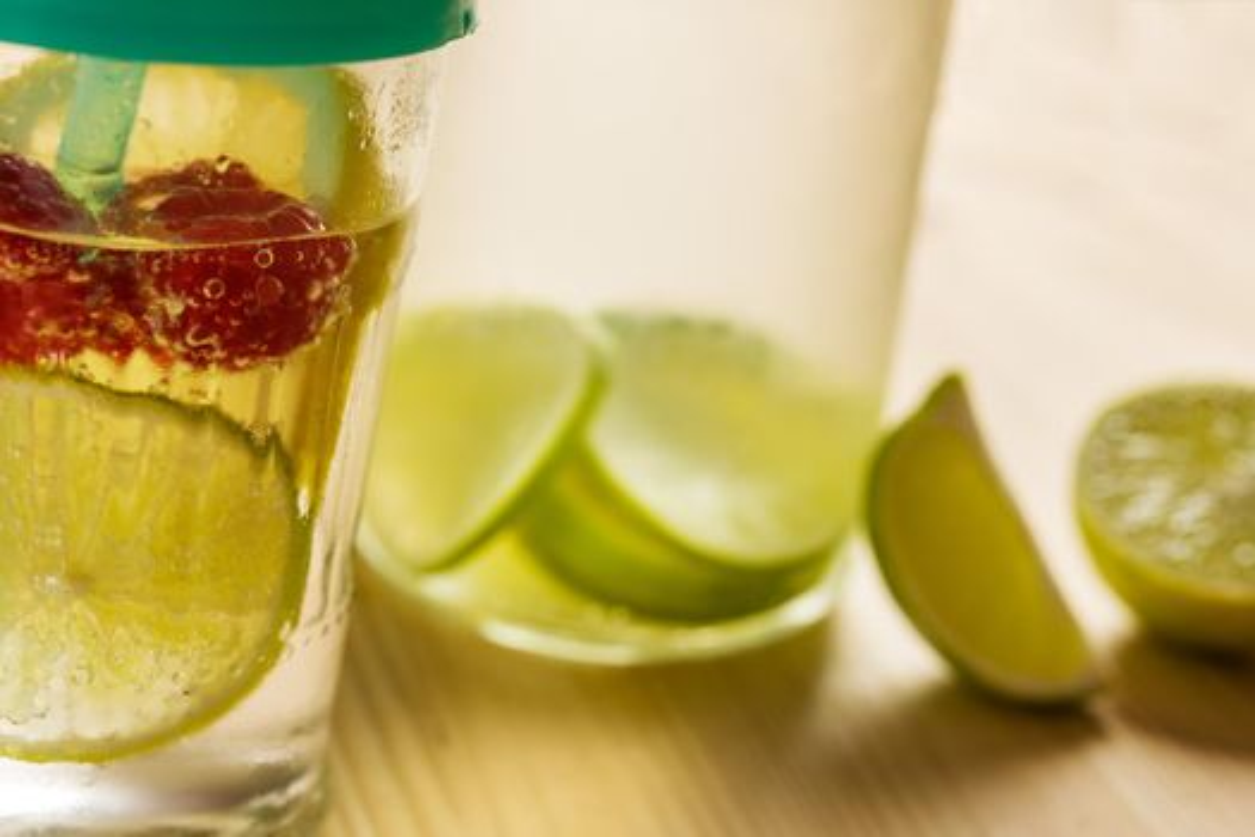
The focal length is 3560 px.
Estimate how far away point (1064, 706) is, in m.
0.547
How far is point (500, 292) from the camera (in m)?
0.540
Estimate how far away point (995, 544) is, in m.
0.546
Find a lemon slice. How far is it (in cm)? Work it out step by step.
Location: (971, 558)
Opposite edges: (902, 426), (1045, 701)
Size in the image = √((1045 − 902)² + (701 − 426)²) = 310 px
True size ≈ 4.7 cm
Depth = focal length × true size / size in the image = 3560 × 4.7 / 310 = 54.0 cm
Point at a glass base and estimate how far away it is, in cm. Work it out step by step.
Location: (596, 625)
Opposite edges: (371, 563), (825, 615)
Size in the image = √((825 − 371)² + (615 − 563)²) = 457 px
True size ≈ 6.9 cm
Depth = focal length × true size / size in the image = 3560 × 6.9 / 457 = 53.8 cm
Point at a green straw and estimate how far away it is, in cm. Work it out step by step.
Location: (99, 127)
Opposite edges: (84, 204), (113, 60)
Size in the image = √((113 − 84)² + (204 − 60)²) = 147 px
True size ≈ 1.8 cm
Depth = focal length × true size / size in the image = 3560 × 1.8 / 147 = 43.6 cm
